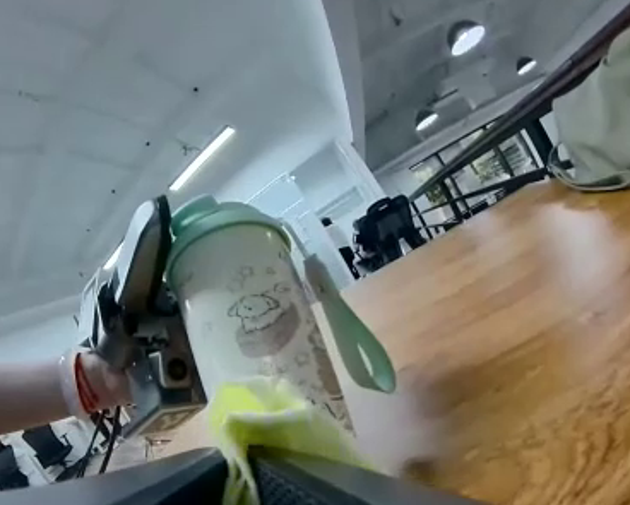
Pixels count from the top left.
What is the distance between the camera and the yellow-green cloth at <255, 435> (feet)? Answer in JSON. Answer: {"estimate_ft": 0.3}
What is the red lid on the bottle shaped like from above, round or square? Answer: Green
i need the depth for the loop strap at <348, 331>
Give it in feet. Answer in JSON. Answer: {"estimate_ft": 0.5}
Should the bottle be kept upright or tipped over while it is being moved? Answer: Upright
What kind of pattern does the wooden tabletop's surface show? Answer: Grain
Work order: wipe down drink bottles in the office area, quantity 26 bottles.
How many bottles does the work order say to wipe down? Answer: The work order says to wipe down 26 bottles.
